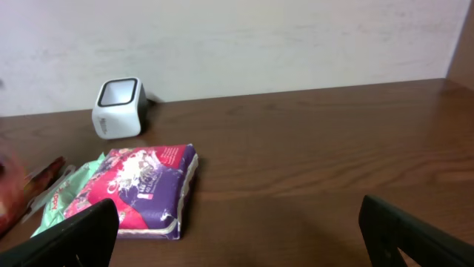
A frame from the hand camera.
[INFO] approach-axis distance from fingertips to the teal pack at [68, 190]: 157 millimeters
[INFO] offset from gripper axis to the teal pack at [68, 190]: 200 millimeters to the left / 110 millimeters down
